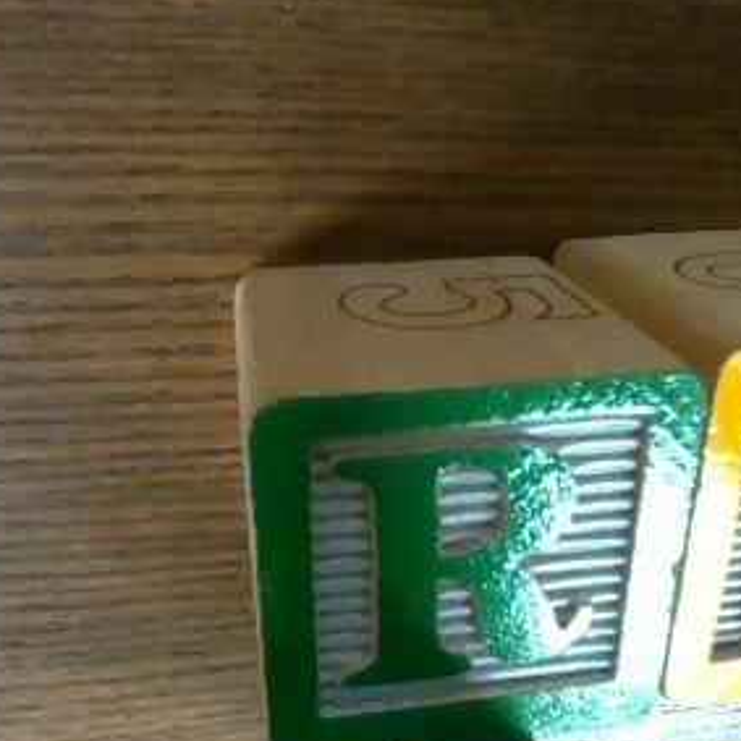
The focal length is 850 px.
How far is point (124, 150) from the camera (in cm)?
7.3
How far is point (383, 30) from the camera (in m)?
0.073
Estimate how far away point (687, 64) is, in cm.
7.9
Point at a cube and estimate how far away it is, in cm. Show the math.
Pixel: (472, 420)
Endpoints: (252, 519), (693, 483)
Span in the image = √((693 − 252)² + (519 − 483)²) = 442 px
True span ≈ 3.0 cm
Depth = focal length × true span / span in the image = 850 × 3.0 / 442 = 5.8 cm
